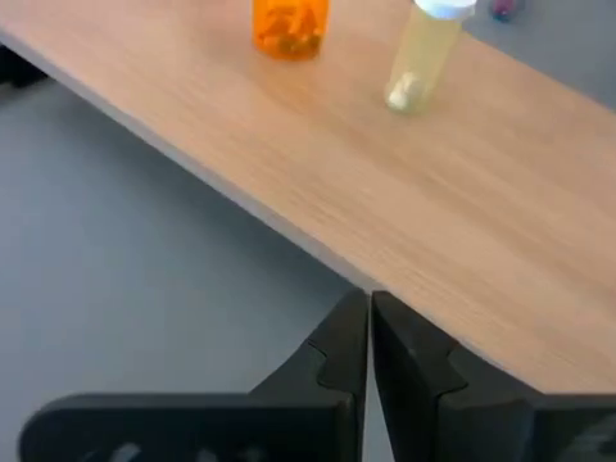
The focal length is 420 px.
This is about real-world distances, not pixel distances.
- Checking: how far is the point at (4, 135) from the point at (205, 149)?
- ~13.1 cm
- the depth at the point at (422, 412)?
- Somewhere near 6.2 cm.
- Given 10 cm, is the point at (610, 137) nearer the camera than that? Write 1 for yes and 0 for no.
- 0
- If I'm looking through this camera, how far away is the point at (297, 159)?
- Close to 19.0 cm.
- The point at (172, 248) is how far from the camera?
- I'd estimate 21.2 cm.
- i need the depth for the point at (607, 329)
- The point at (607, 329) sits about 16.3 cm away.
